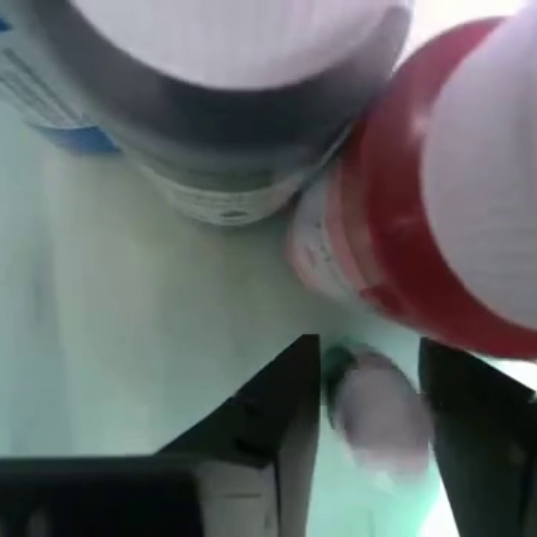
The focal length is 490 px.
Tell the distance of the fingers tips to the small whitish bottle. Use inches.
Around 0.6 inches to the small whitish bottle.
